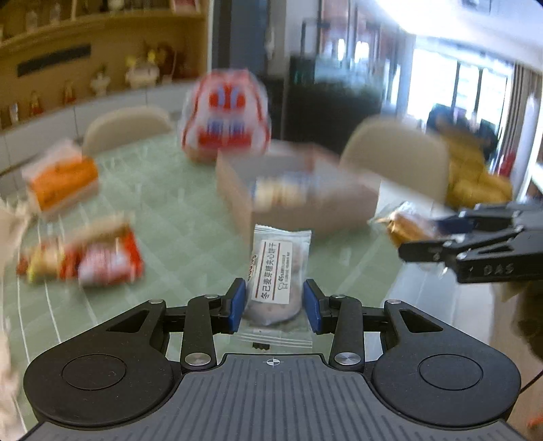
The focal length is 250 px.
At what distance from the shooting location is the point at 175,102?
1294mm

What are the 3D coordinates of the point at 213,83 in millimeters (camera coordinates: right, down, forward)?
(-128, -310, 488)

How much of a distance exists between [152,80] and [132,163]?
1.014m

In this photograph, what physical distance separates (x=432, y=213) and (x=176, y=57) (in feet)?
5.657

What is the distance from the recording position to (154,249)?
307mm

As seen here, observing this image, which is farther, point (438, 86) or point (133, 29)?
point (438, 86)

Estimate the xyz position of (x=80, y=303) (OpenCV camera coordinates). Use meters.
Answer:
(-0.215, 0.089, 0.216)

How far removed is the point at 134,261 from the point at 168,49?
1648 mm

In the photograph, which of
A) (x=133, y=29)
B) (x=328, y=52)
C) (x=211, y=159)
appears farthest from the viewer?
(x=328, y=52)

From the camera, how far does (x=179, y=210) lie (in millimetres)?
390

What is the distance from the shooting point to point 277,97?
2296 millimetres

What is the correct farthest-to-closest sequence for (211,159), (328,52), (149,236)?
(328,52), (211,159), (149,236)

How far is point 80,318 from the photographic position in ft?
0.656

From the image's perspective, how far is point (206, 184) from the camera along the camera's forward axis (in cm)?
47.2

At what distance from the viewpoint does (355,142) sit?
2.782 ft

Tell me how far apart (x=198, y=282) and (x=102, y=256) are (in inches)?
4.95

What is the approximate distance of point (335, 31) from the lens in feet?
7.024

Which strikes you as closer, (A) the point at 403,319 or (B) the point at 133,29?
(A) the point at 403,319

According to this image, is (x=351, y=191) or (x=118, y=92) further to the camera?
(x=118, y=92)

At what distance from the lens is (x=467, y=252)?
134 millimetres

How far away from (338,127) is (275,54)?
0.997 m

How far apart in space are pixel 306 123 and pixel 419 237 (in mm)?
2315

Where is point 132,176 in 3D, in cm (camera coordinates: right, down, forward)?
(-31.4, -10.9, 50.4)
